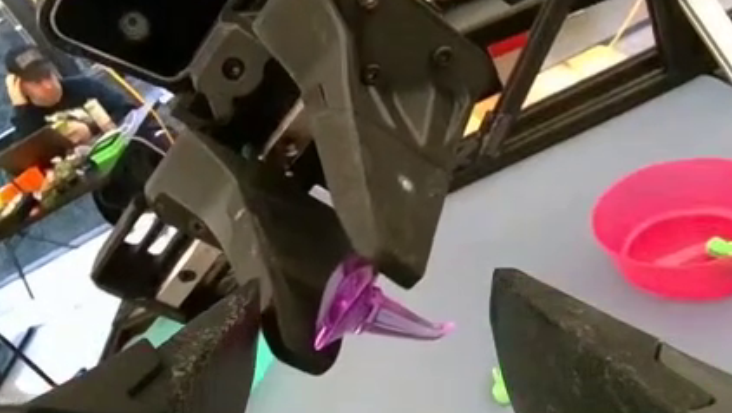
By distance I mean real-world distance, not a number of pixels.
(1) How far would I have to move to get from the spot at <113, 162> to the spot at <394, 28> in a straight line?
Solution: 208.6cm
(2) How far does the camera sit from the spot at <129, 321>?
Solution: 70.8cm
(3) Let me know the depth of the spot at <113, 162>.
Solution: 199.6cm
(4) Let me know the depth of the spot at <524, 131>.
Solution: 65.4cm
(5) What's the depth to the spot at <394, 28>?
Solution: 14.1cm
